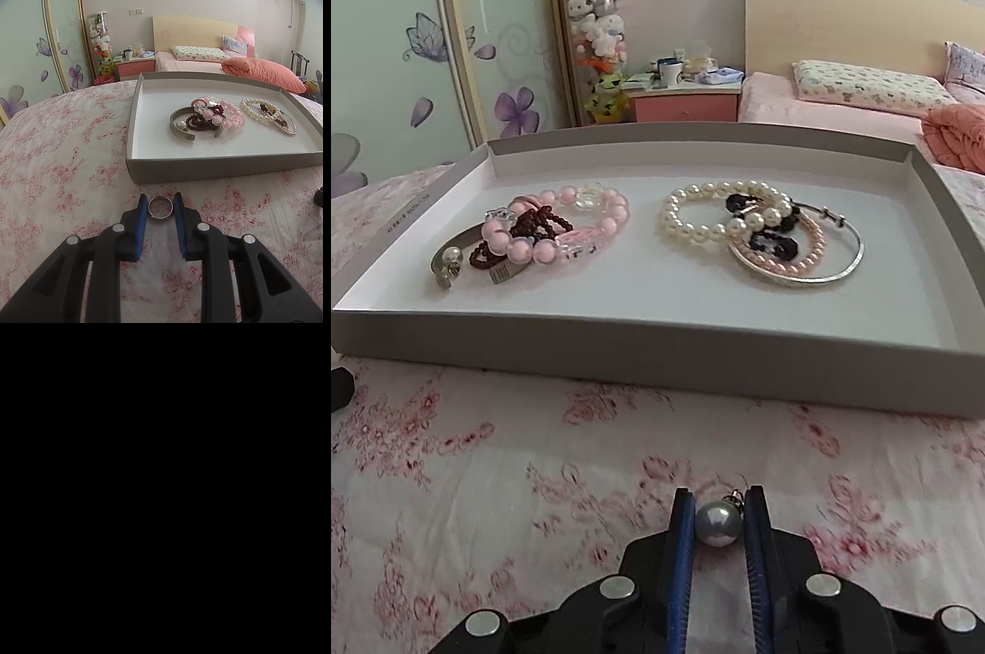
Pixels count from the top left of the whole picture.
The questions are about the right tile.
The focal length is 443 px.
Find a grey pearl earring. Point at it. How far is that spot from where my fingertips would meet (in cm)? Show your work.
Where the fingertips would meet: pixel (723, 512), depth ≈ 12.9 cm
Grey pearl earring: pixel (719, 522), depth ≈ 11.7 cm
Forward = object depth - fingertip depth = 11.7 - 12.9 = -1.2 cm
Right of the fingertips ≈ -0.1 cm
Down from the fingertips ≈ -0.1 cm
Distance = √(forward² + right² + down²) = √((-1.2)² + (-0.1)² + (-0.1)²) = 1.2 cm
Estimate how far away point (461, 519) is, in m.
0.126
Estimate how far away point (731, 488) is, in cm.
13.5
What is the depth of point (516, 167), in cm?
28.8
